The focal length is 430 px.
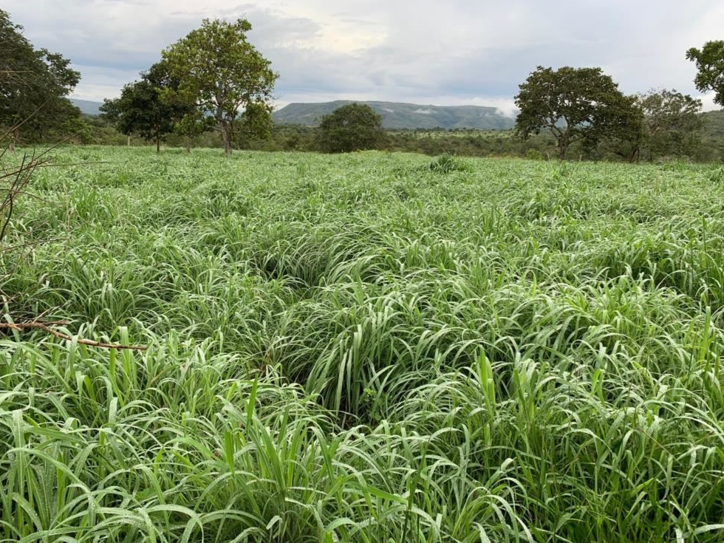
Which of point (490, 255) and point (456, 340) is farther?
point (490, 255)

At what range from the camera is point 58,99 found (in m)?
24.7

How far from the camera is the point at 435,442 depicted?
202 cm

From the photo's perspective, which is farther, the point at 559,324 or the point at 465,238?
the point at 465,238

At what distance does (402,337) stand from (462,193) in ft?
17.4

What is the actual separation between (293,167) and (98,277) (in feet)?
35.8

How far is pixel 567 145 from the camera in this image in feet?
117

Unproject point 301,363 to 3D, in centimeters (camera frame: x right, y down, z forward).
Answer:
(-42, 64, 300)

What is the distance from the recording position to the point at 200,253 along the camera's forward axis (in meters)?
4.40

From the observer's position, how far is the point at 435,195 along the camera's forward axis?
7335 millimetres

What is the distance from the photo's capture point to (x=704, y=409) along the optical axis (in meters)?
2.02

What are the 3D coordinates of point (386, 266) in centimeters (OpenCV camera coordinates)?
(23, -5, 415)

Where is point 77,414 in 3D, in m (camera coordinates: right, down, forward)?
(-1.33, 0.67, 2.01)

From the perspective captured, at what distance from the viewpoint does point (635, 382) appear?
90.2 inches

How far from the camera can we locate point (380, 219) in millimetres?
5332

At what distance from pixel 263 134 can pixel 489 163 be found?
15326mm

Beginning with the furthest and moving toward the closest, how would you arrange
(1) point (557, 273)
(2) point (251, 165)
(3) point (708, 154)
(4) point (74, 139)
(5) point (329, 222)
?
(3) point (708, 154), (2) point (251, 165), (5) point (329, 222), (1) point (557, 273), (4) point (74, 139)

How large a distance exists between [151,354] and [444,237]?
11.0 ft

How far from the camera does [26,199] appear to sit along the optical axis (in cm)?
593

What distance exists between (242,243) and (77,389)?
9.51ft

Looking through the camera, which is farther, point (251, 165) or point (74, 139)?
point (251, 165)

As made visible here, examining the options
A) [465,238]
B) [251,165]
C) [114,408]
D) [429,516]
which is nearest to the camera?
[429,516]

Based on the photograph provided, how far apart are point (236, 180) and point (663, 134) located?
154 feet
